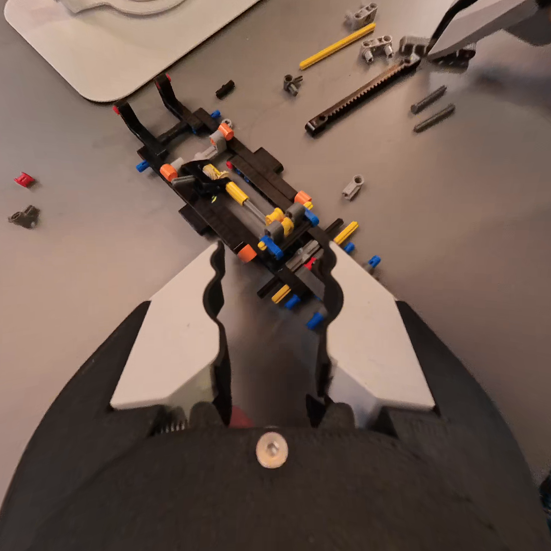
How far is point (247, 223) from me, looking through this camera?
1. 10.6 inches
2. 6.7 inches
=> 2
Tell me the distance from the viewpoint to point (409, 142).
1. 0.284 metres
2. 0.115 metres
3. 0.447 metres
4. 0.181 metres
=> 4
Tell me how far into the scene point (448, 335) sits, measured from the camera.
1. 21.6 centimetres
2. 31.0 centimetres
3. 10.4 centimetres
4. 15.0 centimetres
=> 4
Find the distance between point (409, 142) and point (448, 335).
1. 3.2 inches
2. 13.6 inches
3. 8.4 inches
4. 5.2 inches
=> 4
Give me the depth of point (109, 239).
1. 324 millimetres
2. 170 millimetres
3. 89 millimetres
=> 2
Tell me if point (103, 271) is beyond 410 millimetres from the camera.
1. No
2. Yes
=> 1
